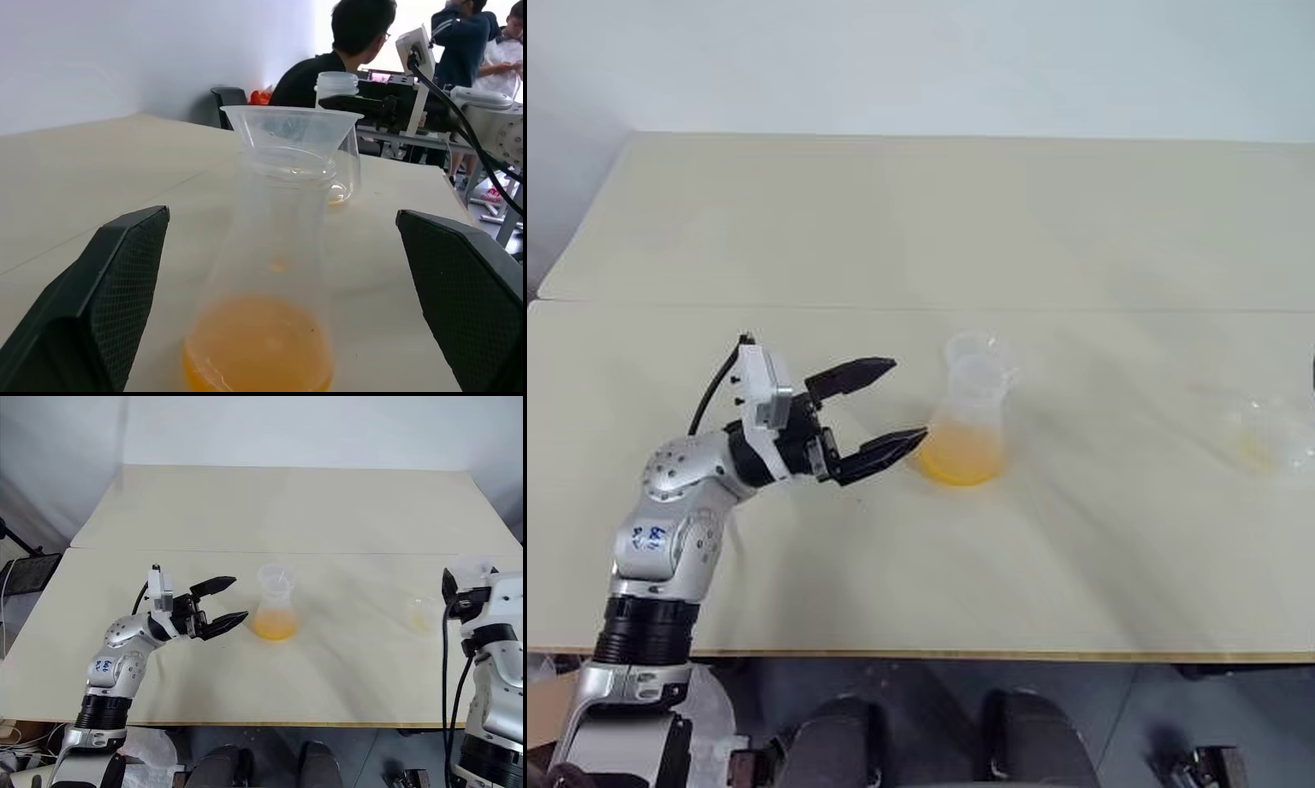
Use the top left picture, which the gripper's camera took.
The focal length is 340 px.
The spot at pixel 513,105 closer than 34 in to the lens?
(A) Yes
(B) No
(A)
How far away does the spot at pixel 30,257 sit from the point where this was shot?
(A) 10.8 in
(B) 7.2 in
(A)
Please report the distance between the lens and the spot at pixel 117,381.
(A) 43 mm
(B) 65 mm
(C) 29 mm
(B)
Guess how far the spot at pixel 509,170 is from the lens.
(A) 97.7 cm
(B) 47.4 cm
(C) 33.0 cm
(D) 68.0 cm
(C)
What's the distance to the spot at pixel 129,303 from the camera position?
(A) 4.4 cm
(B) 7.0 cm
(B)
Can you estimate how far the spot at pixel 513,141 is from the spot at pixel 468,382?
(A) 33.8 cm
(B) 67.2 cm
(A)
